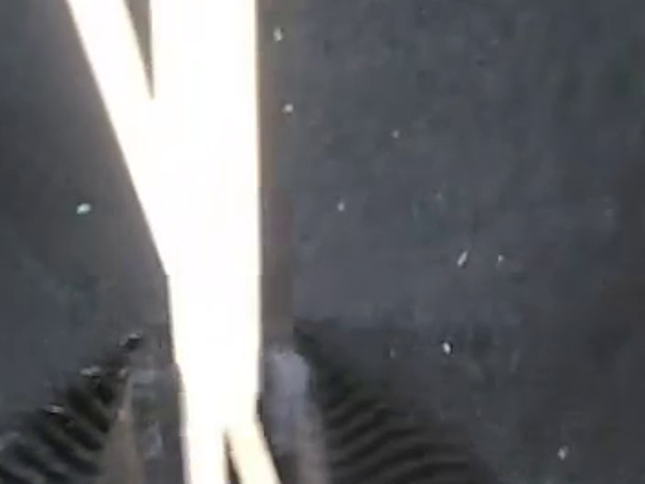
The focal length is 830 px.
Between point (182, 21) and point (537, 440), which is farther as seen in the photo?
point (537, 440)

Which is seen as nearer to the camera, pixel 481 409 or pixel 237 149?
pixel 237 149

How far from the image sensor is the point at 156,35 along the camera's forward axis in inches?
3.96

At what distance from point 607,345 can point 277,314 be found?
0.161ft

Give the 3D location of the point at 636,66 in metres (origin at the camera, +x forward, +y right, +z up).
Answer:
(0.105, 0.038, 0.021)

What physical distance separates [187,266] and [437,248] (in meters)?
0.035

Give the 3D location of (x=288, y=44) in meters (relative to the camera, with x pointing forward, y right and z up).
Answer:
(0.102, -0.004, 0.024)

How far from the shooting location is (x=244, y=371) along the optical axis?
123mm

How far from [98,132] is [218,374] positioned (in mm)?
40

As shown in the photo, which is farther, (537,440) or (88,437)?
(537,440)

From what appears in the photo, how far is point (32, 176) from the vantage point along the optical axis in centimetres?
11.0

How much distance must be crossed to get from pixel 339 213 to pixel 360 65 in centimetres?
2.1

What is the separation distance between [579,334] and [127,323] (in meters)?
0.067

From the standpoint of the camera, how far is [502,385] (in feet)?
0.429

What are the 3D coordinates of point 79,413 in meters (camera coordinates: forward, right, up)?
(0.105, -0.031, -0.022)

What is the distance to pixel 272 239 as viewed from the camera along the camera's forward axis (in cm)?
11.6

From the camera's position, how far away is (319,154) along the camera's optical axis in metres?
0.110

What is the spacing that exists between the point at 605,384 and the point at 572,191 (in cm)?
3.5

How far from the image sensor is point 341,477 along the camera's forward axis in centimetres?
9.8

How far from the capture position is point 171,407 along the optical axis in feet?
0.401

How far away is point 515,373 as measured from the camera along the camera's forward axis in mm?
130
